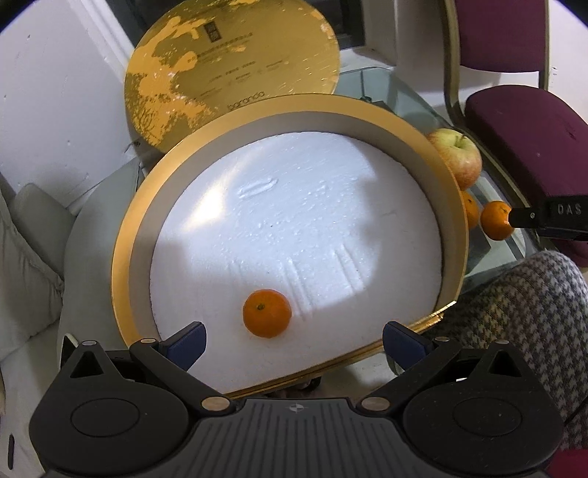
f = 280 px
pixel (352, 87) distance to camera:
469 mm.
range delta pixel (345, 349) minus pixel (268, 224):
-71 mm.
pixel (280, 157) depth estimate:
335 mm.
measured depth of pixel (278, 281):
267 mm.
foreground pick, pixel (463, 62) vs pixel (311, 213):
Pixel (311, 213).
